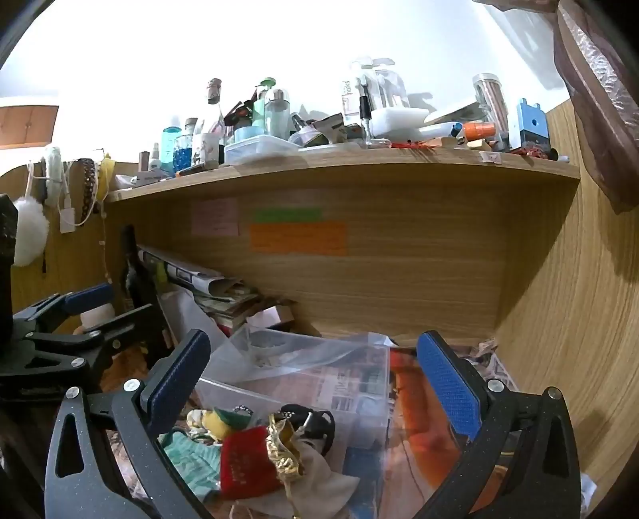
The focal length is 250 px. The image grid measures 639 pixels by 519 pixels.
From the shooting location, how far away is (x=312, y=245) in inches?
19.03

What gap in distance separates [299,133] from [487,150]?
0.679ft

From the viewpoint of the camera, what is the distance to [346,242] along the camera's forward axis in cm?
46.2

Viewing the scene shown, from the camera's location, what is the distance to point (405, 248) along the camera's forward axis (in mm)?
429

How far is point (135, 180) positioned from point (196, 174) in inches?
8.80

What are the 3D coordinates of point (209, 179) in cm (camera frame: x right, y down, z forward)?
(-12.8, -10.5, 27.2)

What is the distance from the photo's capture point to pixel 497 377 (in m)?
0.33

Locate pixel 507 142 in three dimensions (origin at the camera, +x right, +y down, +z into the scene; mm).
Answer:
(250, -158, 215)

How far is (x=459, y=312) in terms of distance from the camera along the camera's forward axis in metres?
0.42

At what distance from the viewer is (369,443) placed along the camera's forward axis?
243 millimetres

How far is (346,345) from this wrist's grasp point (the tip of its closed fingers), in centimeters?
29.4

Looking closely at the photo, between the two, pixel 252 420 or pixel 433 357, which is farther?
pixel 252 420

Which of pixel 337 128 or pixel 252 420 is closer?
pixel 337 128

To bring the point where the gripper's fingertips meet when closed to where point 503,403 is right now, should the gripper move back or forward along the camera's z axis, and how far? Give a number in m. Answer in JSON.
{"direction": "back", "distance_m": 0.078}

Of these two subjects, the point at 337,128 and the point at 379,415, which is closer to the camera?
the point at 337,128

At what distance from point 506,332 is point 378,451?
30.8 centimetres

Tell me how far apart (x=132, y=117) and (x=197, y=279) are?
0.69m

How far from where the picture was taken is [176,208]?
1.869 ft

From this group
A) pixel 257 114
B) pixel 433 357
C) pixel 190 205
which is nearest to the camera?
pixel 433 357

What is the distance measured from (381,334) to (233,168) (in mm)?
405

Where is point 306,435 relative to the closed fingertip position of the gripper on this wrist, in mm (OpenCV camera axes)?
(-7, 132, 71)

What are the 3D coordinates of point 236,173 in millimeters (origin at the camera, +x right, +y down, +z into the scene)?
(-88, -104, 259)

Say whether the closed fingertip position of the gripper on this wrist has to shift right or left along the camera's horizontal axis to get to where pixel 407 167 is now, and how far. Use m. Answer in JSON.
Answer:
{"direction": "right", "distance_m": 0.095}

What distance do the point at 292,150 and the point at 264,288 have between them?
1.166 feet

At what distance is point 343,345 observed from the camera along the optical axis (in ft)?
1.31

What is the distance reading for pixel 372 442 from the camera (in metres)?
0.24

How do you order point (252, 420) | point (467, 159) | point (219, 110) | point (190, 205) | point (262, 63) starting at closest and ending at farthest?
1. point (467, 159)
2. point (252, 420)
3. point (219, 110)
4. point (262, 63)
5. point (190, 205)
